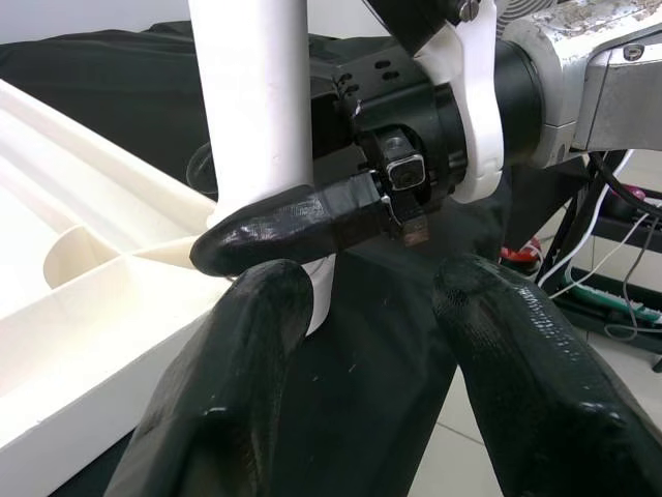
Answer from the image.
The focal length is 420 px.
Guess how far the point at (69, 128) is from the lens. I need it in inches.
I'd estimate 10.9in.
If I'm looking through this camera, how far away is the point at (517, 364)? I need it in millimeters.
It's 64mm away.
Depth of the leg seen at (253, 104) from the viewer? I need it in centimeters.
Somewhere near 13.6cm.
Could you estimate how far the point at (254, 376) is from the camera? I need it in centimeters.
It's about 6.2cm away.
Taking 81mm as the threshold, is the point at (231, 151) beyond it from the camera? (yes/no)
Yes
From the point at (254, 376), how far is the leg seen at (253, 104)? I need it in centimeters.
9.8cm
